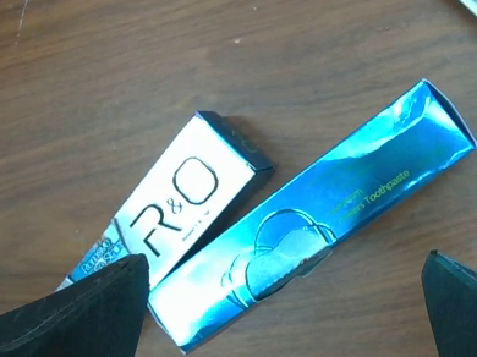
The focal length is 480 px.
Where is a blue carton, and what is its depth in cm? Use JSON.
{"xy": [418, 137], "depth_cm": 21.7}
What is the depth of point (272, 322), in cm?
29.8
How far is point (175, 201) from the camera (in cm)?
26.4
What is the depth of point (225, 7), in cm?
28.7
